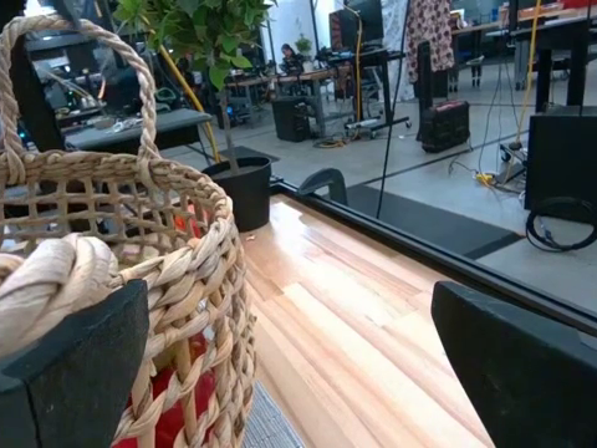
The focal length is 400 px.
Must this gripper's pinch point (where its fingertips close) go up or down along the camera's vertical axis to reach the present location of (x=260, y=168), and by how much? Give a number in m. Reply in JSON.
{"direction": "up", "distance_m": 0.110}

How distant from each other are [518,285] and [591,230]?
2.492m

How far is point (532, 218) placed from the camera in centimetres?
252.5

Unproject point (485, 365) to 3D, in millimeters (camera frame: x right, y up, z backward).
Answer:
(40, -30, -91)

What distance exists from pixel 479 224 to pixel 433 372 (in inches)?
103.60

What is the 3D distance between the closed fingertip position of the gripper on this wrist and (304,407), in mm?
219

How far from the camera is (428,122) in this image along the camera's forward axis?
14.950 ft

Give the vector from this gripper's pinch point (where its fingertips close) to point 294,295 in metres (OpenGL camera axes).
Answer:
(-0.006, -0.059, -0.335)

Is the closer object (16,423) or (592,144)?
(16,423)

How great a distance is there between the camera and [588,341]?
0.076 meters

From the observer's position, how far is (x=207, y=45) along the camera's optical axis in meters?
0.571

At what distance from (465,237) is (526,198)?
50.7 centimetres

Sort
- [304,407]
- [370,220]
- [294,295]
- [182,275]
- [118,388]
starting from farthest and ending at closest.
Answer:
[370,220], [294,295], [304,407], [182,275], [118,388]

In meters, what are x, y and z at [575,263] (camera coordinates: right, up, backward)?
(1.375, -0.196, -2.145)

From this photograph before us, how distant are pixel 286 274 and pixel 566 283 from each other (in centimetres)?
197.2

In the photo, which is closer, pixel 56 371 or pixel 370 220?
pixel 56 371

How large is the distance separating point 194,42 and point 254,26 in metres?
0.096

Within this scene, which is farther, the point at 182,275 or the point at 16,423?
the point at 182,275

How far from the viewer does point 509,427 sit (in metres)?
0.085

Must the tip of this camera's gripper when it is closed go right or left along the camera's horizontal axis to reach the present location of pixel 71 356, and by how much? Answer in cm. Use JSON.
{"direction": "left", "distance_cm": 3.9}

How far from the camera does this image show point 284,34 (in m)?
5.314

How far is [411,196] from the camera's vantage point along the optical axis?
3410 mm

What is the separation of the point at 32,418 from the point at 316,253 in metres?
0.481

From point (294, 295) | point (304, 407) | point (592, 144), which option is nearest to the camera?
point (304, 407)

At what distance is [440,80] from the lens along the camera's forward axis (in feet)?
16.855

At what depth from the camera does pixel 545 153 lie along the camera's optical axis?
255.4cm

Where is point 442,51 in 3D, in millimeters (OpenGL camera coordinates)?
(1528, 1849, -4496)
